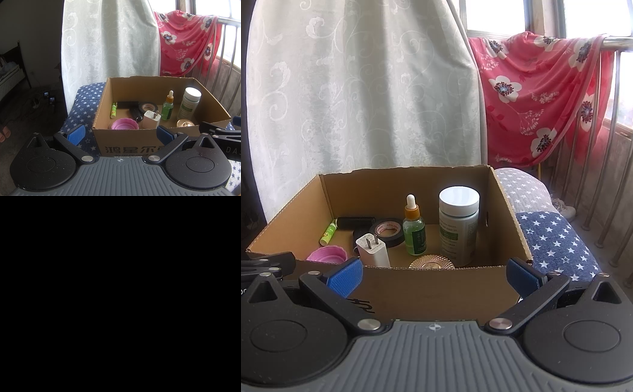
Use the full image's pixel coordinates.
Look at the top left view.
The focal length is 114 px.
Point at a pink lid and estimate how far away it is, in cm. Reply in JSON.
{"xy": [124, 123], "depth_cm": 31.3}
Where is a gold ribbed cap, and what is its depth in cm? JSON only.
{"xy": [185, 123], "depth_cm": 25.8}
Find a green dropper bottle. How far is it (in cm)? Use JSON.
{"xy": [168, 108], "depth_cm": 30.8}
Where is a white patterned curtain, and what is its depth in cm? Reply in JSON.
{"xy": [108, 42], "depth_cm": 82.2}
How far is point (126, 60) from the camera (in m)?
1.00
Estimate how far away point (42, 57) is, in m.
1.39
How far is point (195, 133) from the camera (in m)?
0.18
